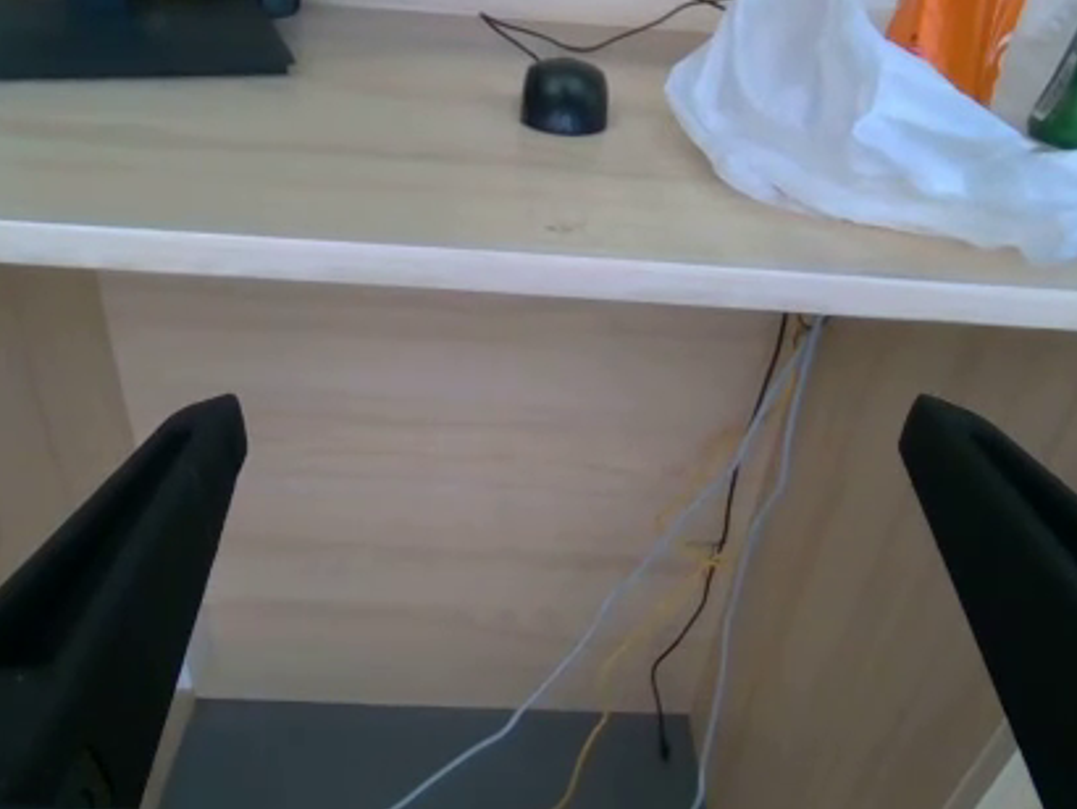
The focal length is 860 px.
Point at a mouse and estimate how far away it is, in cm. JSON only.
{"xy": [566, 95], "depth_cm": 48.8}
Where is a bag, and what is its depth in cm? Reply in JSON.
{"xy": [836, 127], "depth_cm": 36.5}
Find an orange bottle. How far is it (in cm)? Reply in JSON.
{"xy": [928, 22], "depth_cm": 44.4}
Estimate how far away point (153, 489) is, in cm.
10.6
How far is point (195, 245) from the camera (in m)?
0.34
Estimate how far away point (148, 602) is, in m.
0.10
